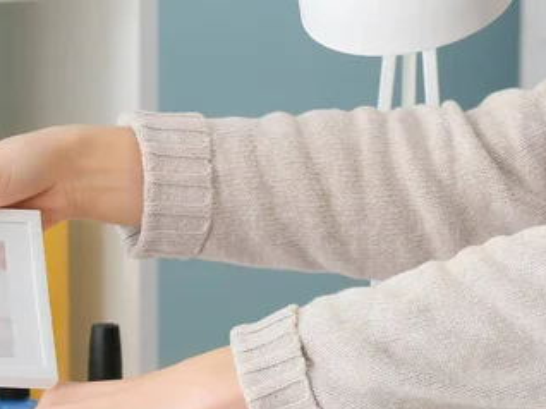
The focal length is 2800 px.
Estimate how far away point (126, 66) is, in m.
2.394
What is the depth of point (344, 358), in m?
1.651
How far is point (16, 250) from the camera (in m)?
1.823
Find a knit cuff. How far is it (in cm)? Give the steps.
Location: (172, 184)
Edge pixels: (170, 256), (174, 114)
Size in pixels = sqrt((174 - 170)^2 + (256 - 114)^2) = 142 px
Physical size ≈ 9.5 cm
Distance = focal length * physical size / size in pixels = 2800 * 9.5 / 142 = 187.3 cm
